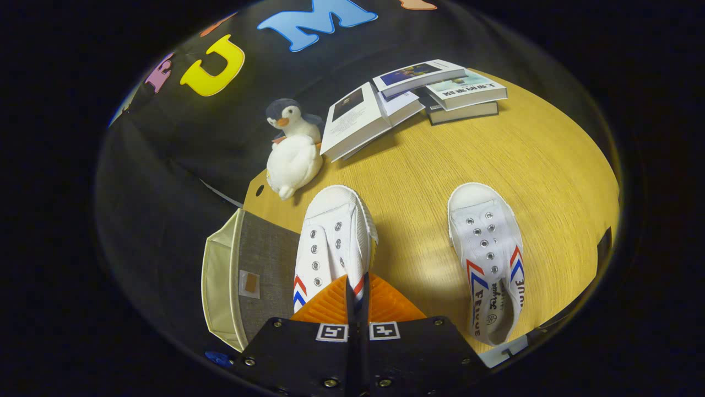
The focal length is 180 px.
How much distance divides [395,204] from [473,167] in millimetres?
157

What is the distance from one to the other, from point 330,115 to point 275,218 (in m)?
0.394

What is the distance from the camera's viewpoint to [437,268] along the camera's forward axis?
225mm

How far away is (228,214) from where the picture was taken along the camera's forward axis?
86.9cm

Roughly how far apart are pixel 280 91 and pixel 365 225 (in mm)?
694

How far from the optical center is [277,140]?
1.471ft

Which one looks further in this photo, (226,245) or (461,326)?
(226,245)

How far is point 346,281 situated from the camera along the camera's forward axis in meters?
0.122

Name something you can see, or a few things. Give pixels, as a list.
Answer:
- round wooden counter [551,149]

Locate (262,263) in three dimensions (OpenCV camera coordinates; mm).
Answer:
(-136, 95, 222)

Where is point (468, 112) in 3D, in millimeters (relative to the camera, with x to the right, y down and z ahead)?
(232, -224, 277)

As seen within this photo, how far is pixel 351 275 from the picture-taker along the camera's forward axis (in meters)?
0.125

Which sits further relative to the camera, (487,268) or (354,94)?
(354,94)

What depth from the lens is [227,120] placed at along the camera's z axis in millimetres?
540

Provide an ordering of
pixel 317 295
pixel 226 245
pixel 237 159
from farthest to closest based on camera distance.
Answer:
pixel 237 159, pixel 226 245, pixel 317 295

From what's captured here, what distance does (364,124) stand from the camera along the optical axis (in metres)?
0.317

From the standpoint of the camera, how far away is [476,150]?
25.9 cm

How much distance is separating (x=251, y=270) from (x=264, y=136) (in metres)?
0.701
